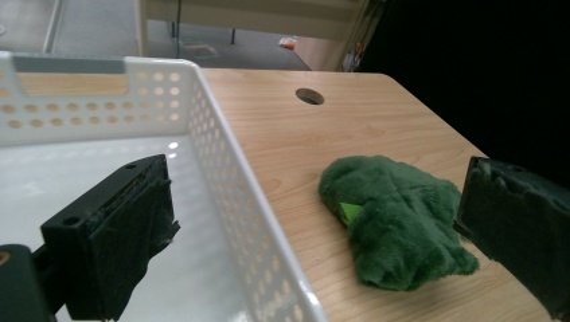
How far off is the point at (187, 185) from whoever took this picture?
0.280 metres
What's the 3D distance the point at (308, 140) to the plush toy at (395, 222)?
0.177 metres
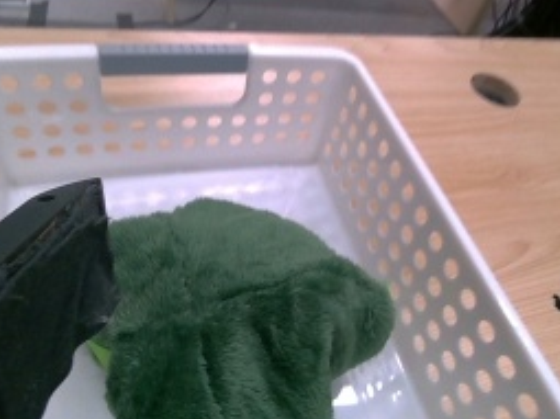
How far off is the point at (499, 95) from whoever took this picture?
0.439 metres
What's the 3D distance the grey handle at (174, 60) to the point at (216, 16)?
1.561 metres
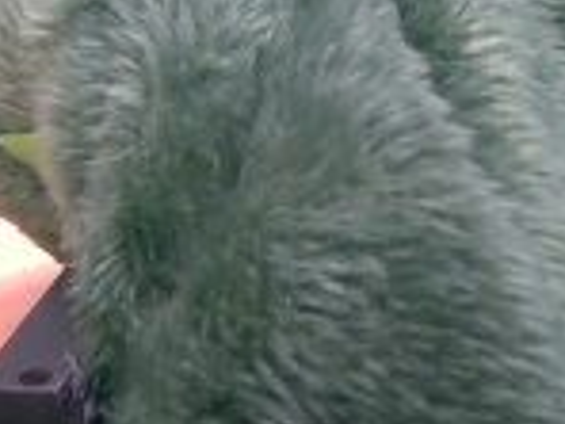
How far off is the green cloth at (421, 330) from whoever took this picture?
0.066 metres
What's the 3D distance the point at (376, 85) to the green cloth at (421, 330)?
0.021 metres
